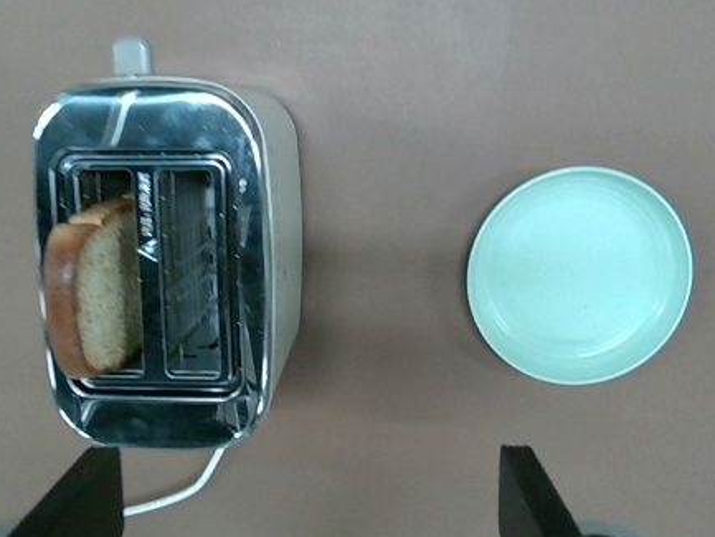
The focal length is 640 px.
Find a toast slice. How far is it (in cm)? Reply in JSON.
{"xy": [89, 255], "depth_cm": 38.6}
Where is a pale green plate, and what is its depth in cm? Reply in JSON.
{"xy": [582, 260], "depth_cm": 57.8}
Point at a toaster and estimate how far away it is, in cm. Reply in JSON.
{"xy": [203, 159], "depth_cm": 39.8}
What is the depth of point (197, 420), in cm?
43.1
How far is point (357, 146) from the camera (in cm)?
57.6
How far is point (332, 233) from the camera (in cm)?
59.0
